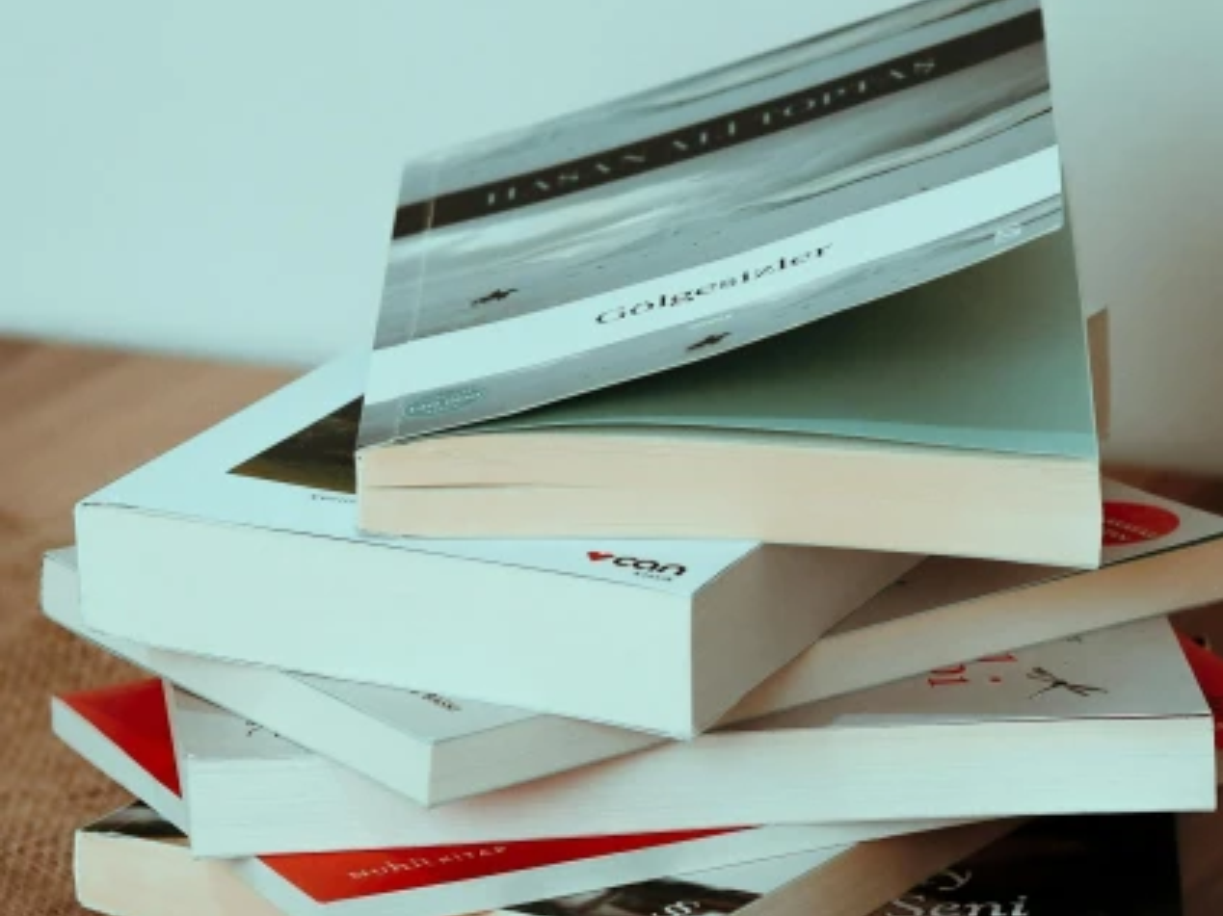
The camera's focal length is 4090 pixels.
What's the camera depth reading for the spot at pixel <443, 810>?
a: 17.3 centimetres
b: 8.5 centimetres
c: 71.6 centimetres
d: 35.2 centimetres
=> c: 71.6 centimetres
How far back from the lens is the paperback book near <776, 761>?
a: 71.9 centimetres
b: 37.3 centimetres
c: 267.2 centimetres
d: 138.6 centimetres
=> a: 71.9 centimetres
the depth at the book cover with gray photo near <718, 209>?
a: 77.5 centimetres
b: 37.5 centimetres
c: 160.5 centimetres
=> a: 77.5 centimetres
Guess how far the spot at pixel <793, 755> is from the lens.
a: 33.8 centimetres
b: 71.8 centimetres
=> b: 71.8 centimetres
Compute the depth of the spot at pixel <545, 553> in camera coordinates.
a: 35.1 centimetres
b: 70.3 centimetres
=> b: 70.3 centimetres
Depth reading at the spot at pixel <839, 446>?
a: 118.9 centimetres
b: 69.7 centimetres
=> b: 69.7 centimetres
